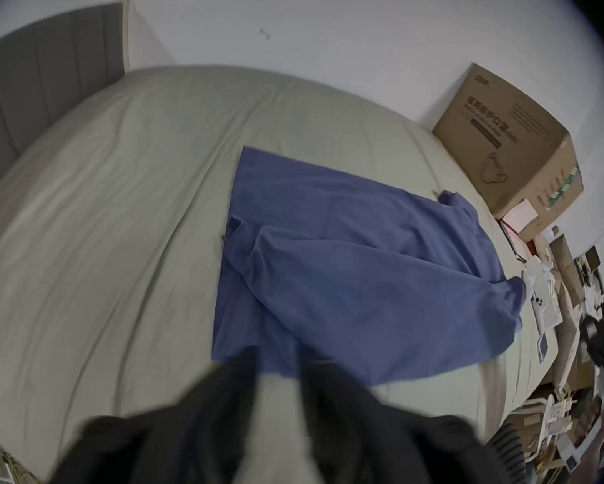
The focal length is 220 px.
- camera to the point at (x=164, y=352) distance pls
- Looks like 14.3 cm.
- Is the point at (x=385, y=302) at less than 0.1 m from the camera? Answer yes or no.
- No.
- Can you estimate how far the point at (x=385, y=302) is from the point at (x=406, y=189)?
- Best guess: 28.3 cm.
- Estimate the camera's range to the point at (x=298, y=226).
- 26.3 cm or so.
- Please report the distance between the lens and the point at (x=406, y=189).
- Maybe 41.8 cm.
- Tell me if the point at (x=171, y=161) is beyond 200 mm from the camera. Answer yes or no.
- Yes.
